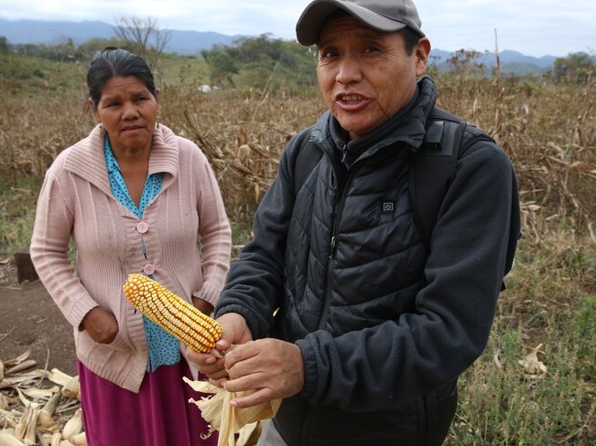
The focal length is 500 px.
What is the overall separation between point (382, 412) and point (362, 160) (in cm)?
65

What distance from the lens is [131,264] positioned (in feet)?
6.83

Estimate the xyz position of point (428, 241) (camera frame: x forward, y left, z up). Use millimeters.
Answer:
(1169, -303, -44)

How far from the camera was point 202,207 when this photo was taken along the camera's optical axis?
233 centimetres

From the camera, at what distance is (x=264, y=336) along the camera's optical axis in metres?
1.49

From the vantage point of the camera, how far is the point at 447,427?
1.42 metres

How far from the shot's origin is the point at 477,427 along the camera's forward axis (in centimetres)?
257

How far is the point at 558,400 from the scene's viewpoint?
2.65 meters

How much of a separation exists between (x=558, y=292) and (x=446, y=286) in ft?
10.5

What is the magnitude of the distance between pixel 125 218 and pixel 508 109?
206 inches

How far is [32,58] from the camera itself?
105 feet

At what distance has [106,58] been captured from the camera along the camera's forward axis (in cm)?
206

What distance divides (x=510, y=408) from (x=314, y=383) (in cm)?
183

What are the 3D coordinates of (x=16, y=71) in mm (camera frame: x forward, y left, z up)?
(26840, 14922, 8047)

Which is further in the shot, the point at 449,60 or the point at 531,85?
the point at 531,85

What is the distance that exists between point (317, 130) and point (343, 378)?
2.23 ft

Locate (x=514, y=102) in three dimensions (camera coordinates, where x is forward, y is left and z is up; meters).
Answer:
(6.66, -2.88, 1.60)

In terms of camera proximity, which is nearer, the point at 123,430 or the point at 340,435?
the point at 340,435

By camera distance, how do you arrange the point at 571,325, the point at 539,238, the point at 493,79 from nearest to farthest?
the point at 571,325 → the point at 539,238 → the point at 493,79

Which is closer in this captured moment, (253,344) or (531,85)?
(253,344)

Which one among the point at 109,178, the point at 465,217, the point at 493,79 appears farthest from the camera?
the point at 493,79

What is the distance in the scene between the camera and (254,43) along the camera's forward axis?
19.5 m

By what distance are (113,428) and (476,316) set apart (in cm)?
175
